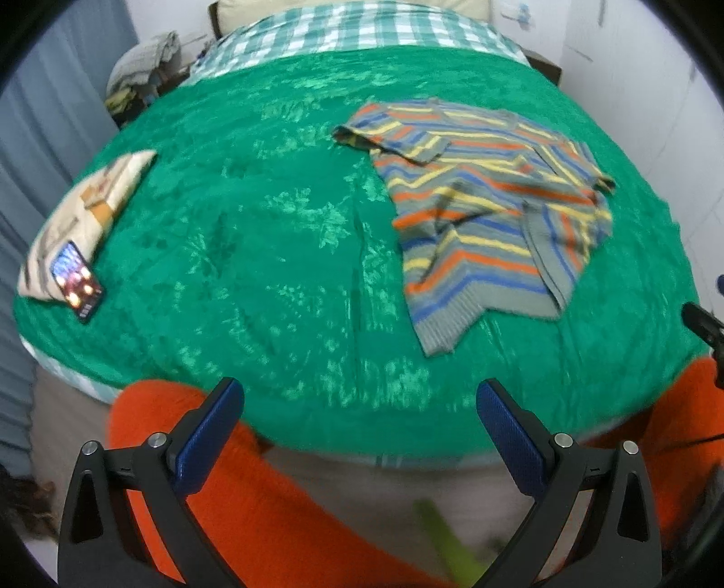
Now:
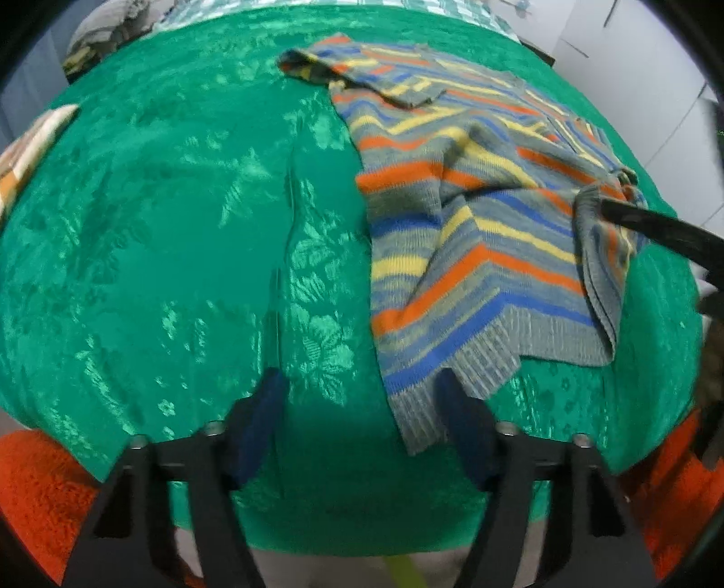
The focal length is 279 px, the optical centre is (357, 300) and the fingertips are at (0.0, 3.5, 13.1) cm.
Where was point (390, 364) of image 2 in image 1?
[413, 309]
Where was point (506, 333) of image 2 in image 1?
[473, 294]
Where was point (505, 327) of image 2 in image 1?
[473, 291]
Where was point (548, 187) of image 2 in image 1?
[517, 207]
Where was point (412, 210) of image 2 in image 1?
[421, 236]
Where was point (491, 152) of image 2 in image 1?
[470, 195]
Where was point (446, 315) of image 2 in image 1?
[442, 286]
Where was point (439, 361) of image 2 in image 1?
[438, 307]
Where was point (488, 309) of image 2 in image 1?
[463, 283]
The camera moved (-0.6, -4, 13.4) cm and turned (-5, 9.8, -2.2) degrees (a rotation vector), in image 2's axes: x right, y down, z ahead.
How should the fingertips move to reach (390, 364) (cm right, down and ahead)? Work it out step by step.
Match in image 1: (413, 309)
Lens distortion: small
Without the rotation = (413, 309) rotated by (5, -9.8, 2.2) degrees = (365, 286)
Parallax in y = 286 - 364 = -78 px
Pixels from centre = 286 - 300 = -14 px
Depth = (focal length · move down - pixels from centre · move ahead) / parallax = (279 · (-4) - (-14) · 13.4) / (-78) = (-1116 - (-187.6)) / (-78) = -928.4 / (-78) = 11.9 cm
Right of the camera = (x - centre x) · depth / focal length = (390 - 357) · 11.9 / 279 = 1.4 cm
Down from the camera = (y - centre y) · depth / focal length = (364 - 300) · 11.9 / 279 = 2.7 cm
Offset = (right, down, depth) - fingertips = (1.4, 2.7, 11.9) - (0.0, 3.5, 13.1) = (1.4, -0.8, -1.2) cm
Between the fingers? yes
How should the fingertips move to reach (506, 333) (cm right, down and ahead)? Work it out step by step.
Match in image 1: (473, 294)
Lens distortion: significant, but it mostly cancels in the depth
Without the rotation = (473, 294) rotated by (5, -9.8, 2.2) degrees = (421, 274)
Parallax in x = 421 - 506 = -85 px
Pixels from centre = 421 - 357 = 64 px
Depth = (focal length · move right - pixels from centre · move ahead) / parallax = (279 · (-0.6) - 64 · 13.4) / (-85) = (-167.4 - 857.6) / (-85) = -1025 / (-85) = 12.1 cm
Right of the camera ≈ 7.2 cm
Down from the camera ≈ 1.6 cm
Offset = (right, down, depth) - fingertips = (7.2, 1.6, 12.1) - (0.0, 3.5, 13.1) = (7.2, -1.9, -1.0) cm
Between the fingers? no
